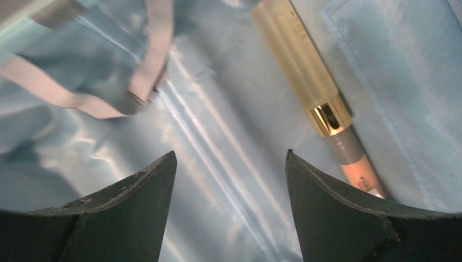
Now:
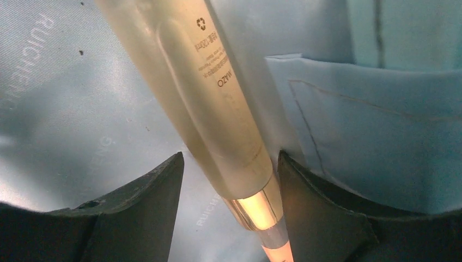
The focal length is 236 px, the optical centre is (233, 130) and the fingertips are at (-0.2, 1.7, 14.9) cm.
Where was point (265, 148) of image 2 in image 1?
[328, 74]
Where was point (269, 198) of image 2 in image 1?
[338, 109]
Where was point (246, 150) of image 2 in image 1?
[315, 75]
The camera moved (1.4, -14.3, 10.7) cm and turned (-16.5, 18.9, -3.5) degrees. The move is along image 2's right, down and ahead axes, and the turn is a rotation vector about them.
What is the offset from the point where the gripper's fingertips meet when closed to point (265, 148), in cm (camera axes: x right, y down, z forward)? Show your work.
Same point in image 1: (328, 74)
Lens distortion: small
Without the rotation = (328, 74) rotated by (16.5, -18.9, 3.5) degrees = (256, 6)
Parallax in y = 6 − 148 = -142 px
Pixels from centre = 6 − 130 = -124 px
Depth = (focal length × move down − pixels from centre × move ahead) ÷ parallax = (236 × (-14.3) − (-124) × 10.7) ÷ (-142) = (-3374.8 − (-1326.8)) ÷ (-142) = -2048 ÷ (-142) = 14.4 cm
Right of the camera = (x − centre x) × depth ÷ focal length = (265 − 233) × 14.4 ÷ 236 = 2.0 cm
Down from the camera = (y − centre y) × depth ÷ focal length = (148 − 130) × 14.4 ÷ 236 = 1.1 cm
Offset = (right, down, depth) − fingertips = (2.0, 1.1, 14.4) − (-0.2, 1.7, 14.9) = (2.2, -0.6, -0.5) cm
Between the fingers? maybe
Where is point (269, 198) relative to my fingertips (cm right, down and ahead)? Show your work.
Same point in image 1: (338, 109)
Lens distortion: small
Without the rotation = (338, 109) rotated by (16.5, -18.9, 3.5) degrees = (260, 45)
Parallax in y = 45 − 198 = -153 px
Pixels from centre = 45 − 130 = -85 px
Depth = (focal length × move down − pixels from centre × move ahead) ÷ parallax = (236 × (-14.3) − (-85) × 10.7) ÷ (-153) = (-3374.8 − (-909.5)) ÷ (-153) = -2465.3 ÷ (-153) = 16.1 cm
Right of the camera = (x − centre x) × depth ÷ focal length = (269 − 233) × 16.1 ÷ 236 = 2.5 cm
Down from the camera = (y − centre y) × depth ÷ focal length = (198 − 130) × 16.1 ÷ 236 = 4.6 cm
Offset = (right, down, depth) − fingertips = (2.5, 4.6, 16.1) − (-0.2, 1.7, 14.9) = (2.7, 2.9, 1.2) cm
Between the fingers? no
